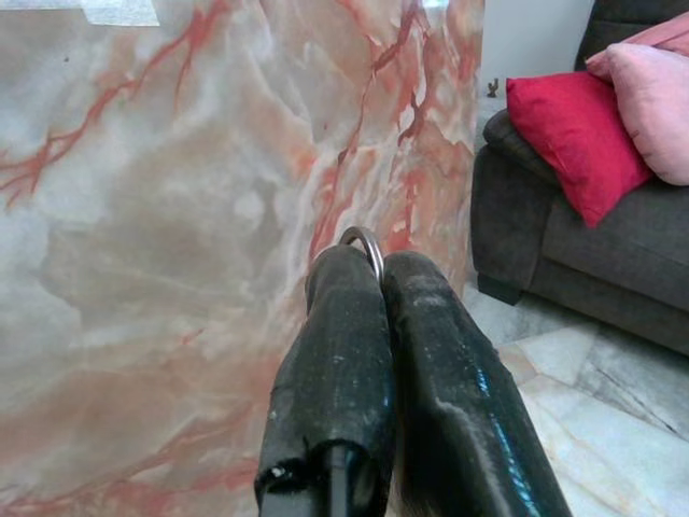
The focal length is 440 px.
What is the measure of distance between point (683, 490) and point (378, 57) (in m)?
1.019

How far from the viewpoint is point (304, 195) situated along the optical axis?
0.337 metres

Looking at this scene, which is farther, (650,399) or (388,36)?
(650,399)

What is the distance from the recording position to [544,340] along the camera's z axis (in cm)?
117.9

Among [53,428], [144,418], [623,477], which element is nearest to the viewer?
[53,428]

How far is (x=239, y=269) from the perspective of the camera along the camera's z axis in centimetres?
30.6

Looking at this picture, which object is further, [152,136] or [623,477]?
[623,477]

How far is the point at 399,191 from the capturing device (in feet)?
1.470

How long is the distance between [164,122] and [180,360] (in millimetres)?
153

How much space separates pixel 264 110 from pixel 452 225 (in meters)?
0.364

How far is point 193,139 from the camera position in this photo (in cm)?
24.9

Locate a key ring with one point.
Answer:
(365, 238)

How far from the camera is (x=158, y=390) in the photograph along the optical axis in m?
0.284

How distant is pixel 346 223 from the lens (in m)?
0.390

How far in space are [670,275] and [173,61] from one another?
3.507 ft

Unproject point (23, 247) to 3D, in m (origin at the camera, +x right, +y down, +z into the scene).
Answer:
(-0.146, -0.002, 0.199)

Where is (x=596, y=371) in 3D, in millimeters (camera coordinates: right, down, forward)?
(642, 301, 1088)

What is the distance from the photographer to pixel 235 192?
0.932ft
